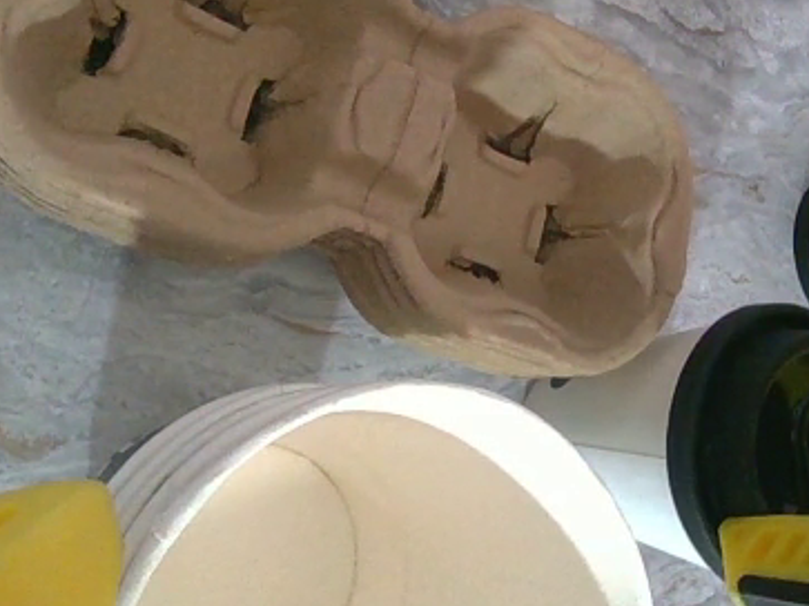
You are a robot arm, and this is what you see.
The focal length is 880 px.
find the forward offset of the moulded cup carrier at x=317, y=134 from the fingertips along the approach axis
15.8 centimetres
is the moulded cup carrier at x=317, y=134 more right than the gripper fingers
no
